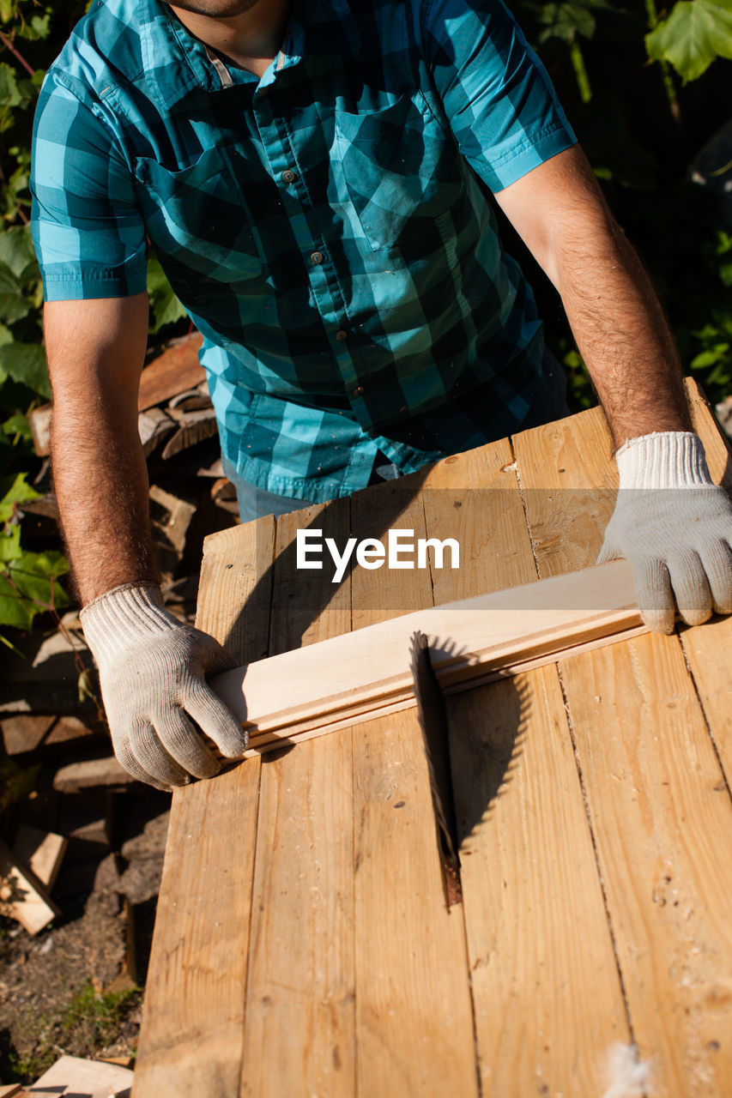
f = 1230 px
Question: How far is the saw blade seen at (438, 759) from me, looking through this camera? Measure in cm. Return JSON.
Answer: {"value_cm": 113.1}

